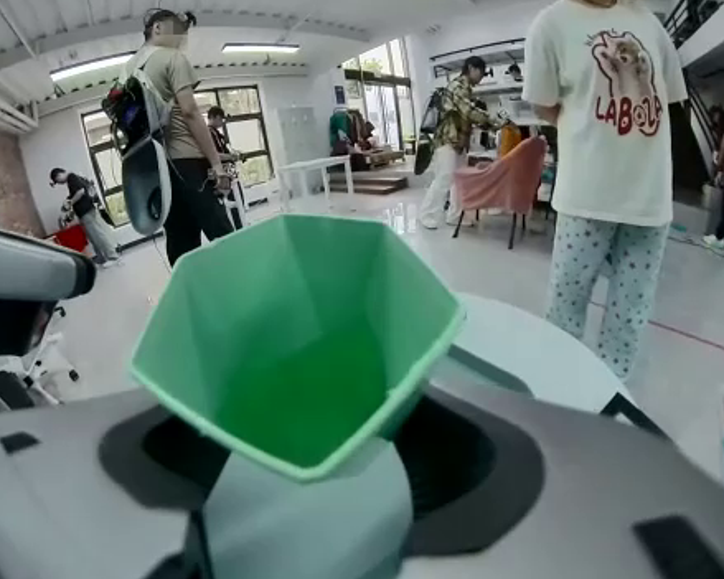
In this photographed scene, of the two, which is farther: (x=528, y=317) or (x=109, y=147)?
(x=109, y=147)

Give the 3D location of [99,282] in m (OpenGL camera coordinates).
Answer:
(-3.243, -0.052, -2.091)

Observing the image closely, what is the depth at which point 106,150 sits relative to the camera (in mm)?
2329

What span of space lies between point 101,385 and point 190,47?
13.448 feet

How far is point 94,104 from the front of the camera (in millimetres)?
1837

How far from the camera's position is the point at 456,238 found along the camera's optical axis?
2185mm

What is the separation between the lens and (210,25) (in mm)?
1522

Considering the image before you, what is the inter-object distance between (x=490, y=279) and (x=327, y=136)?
469.1 centimetres

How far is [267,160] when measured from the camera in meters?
4.327

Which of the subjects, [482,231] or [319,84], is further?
[319,84]

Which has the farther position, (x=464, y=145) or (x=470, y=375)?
(x=464, y=145)

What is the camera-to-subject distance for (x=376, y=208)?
3.204m

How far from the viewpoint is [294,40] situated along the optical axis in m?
2.540

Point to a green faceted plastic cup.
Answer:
[296,327]

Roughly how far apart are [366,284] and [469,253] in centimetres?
203.5

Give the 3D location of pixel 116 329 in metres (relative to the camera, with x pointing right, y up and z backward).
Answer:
(-1.923, -0.406, -1.419)

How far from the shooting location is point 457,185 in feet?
6.567

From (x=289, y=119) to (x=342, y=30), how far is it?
1.910 metres
